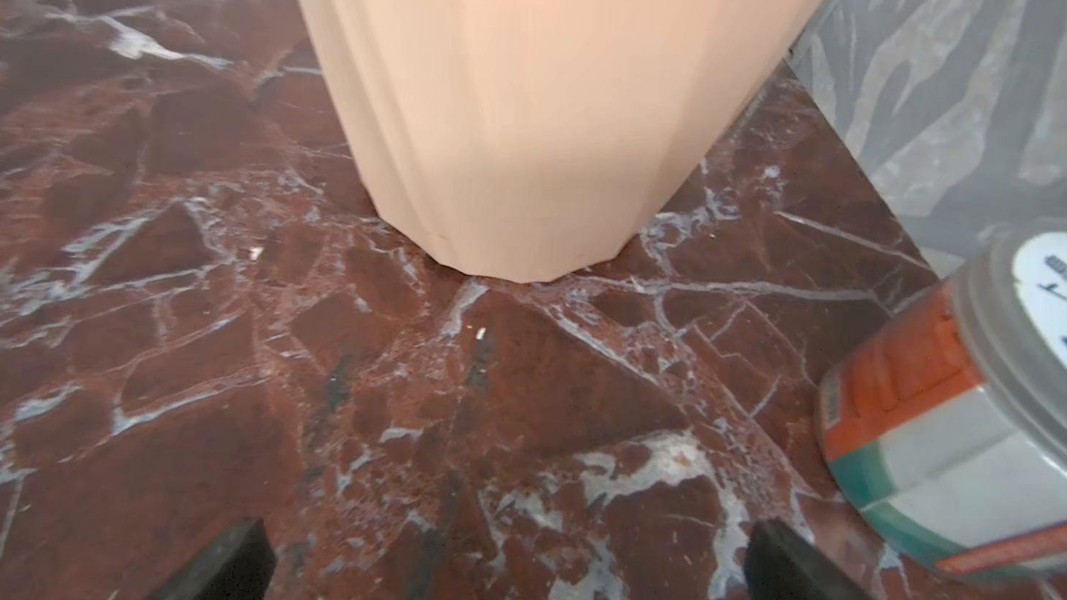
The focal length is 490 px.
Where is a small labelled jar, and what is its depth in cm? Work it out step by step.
Position in the image: (999, 426)
Opposite edges: (1017, 231), (1017, 579)
Apparent size = 579 - 231 = 348 px
True size ≈ 10.2 cm
Distance = focal length × true size / apparent size = 490 × 10.2 / 348 = 14.4 cm
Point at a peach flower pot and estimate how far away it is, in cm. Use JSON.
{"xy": [538, 48], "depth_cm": 11.9}
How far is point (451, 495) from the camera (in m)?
0.167
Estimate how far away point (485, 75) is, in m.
0.127
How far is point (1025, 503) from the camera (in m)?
0.136
